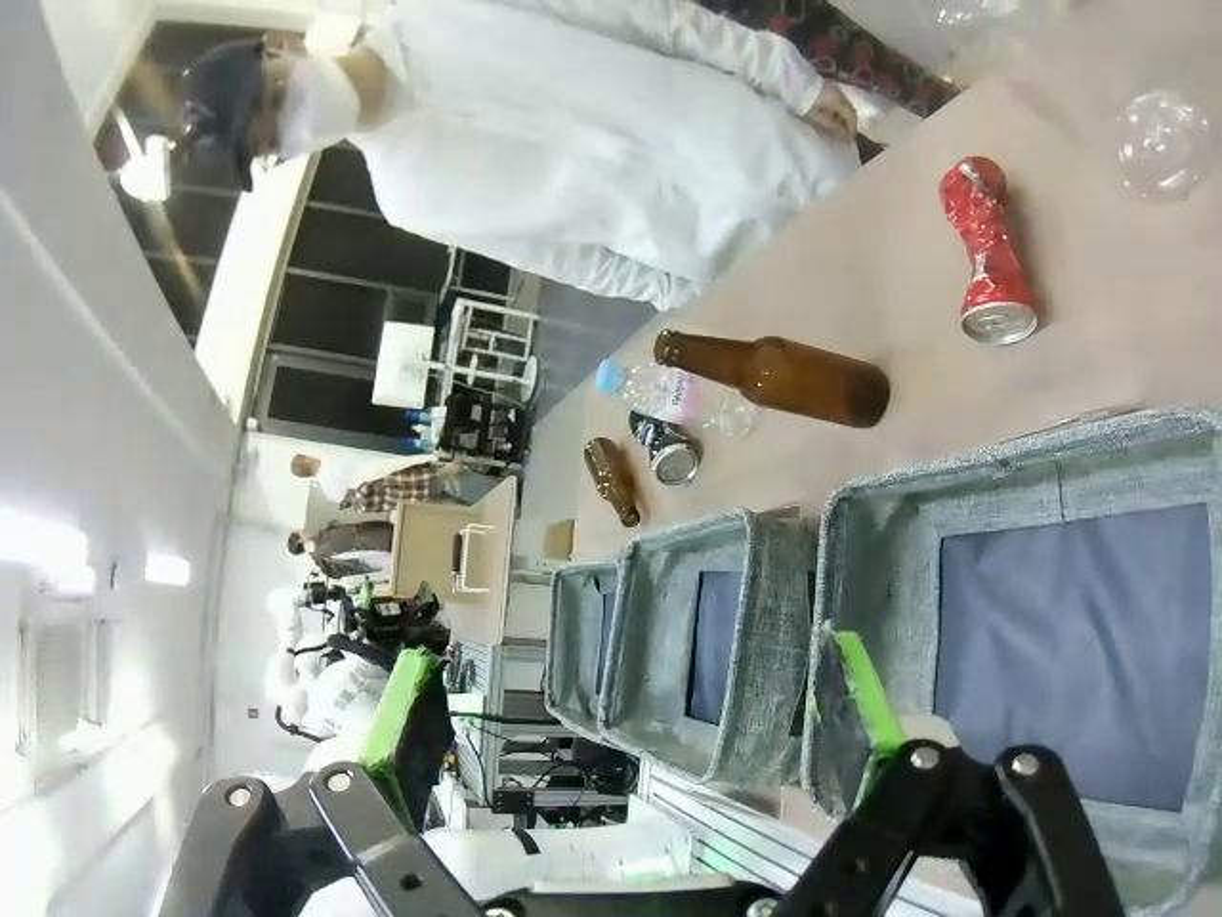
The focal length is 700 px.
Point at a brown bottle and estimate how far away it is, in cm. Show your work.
Location: (778, 373)
Endpoints: (763, 406), (779, 339)
Apparent size = √((779 − 763)² + (406 − 339)²) = 69 px
Real size ≈ 5.1 cm
Distance from the camera = focal length × real size / apparent size = 700 × 5.1 / 69 = 51.7 cm
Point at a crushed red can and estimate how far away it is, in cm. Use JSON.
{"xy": [999, 316], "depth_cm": 38.1}
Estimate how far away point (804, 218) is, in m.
0.672
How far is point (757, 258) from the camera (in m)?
0.757
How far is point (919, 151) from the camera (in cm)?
50.8
